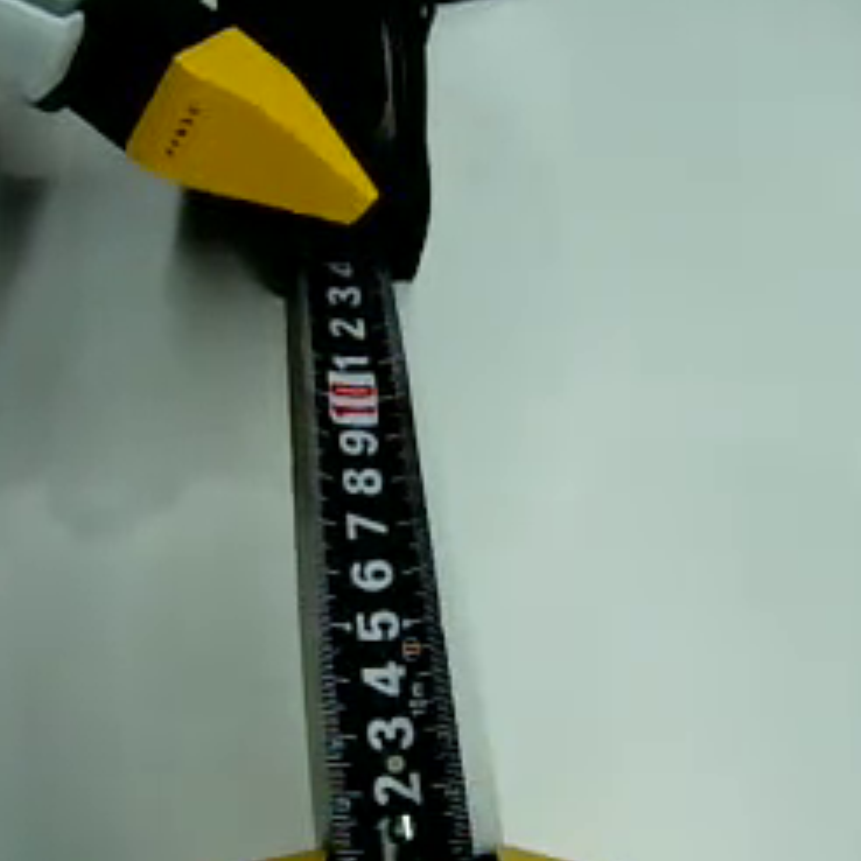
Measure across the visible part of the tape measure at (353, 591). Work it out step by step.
True size ≈ 2.2 cm
Opposite edges: (307, 597), (435, 583)
Apparent size = √((435 − 307)² + (597 − 583)²) = 129 px
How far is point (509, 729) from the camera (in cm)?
13.8
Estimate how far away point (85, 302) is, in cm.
18.7
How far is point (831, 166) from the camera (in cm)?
21.0
